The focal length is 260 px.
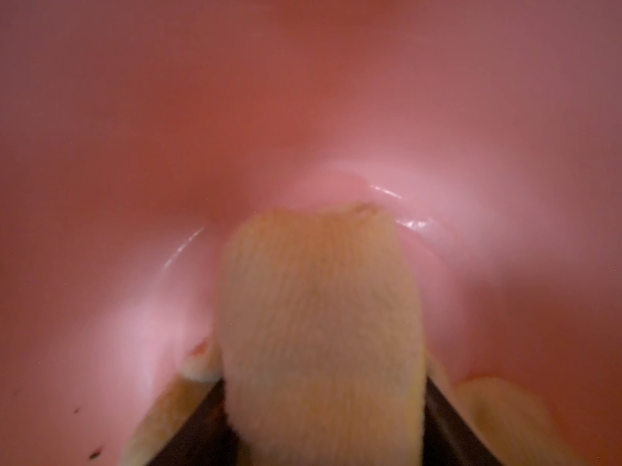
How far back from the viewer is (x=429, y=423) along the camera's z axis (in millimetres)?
67

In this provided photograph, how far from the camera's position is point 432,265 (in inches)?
4.40

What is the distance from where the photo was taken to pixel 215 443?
0.066 meters

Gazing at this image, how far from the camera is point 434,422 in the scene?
0.065 meters

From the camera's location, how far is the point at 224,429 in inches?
2.75

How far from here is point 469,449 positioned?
0.190 feet

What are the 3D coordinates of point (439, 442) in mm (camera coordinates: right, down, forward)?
(31, 47, 62)

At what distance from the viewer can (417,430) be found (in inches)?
2.63

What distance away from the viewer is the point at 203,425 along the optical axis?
0.066 m

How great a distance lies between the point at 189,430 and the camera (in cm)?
6.5
